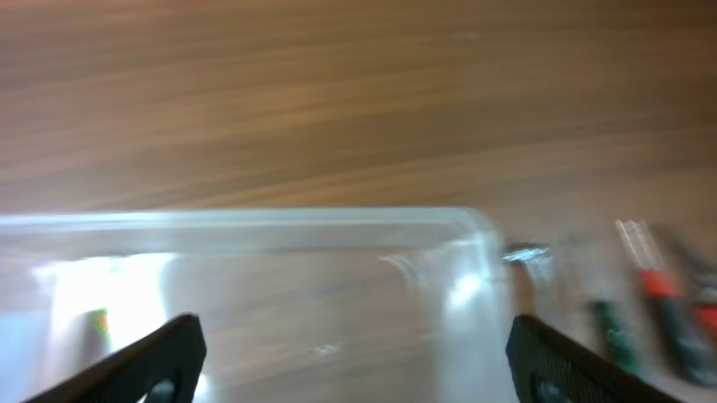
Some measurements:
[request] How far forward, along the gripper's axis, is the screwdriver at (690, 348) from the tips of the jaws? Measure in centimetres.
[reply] 14.8
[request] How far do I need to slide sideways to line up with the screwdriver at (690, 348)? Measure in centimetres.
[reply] 27.8 to the right
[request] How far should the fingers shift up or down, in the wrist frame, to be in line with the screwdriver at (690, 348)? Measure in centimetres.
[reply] 17.2 down
